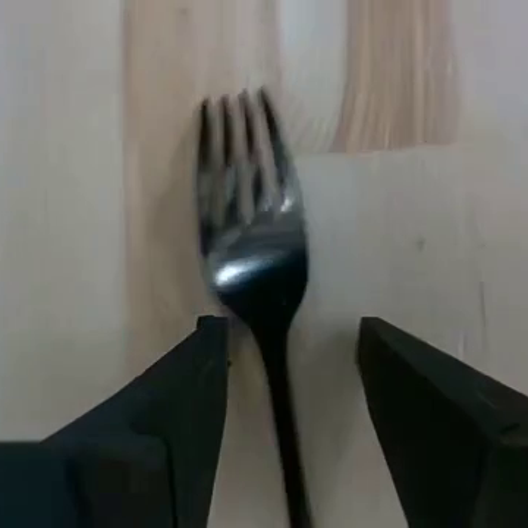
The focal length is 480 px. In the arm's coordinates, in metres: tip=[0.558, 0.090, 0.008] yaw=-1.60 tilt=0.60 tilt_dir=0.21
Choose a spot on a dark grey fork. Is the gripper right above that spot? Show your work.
Dark grey fork: pixel (251, 220)
Where the gripper would land: (304, 341)
Gap right in the image: about -0.010 m
Gap up in the image: about 0.026 m
Image right, in the arm's axes = (cos(yaw), sin(yaw)) = (cos(-1.60), sin(-1.60)) = (-0.029, -1.000)
Image up, in the arm's axes = (-sin(yaw), cos(yaw)) = (1.000, -0.029)
Move = gap right * image right + gap up * image up = -0.010 * (-0.029, -1.000) + 0.026 * (1.000, -0.029) = (0.026, 0.009) m
Goal = tip + move = (0.558, 0.090) + (0.026, 0.009) = (0.584, 0.099) m
Distance to move = sqrt(0.026^2 + 0.009^2) = 0.028 m
Lined up (within 0.02 m)? 0.028 >= 0.02, so no
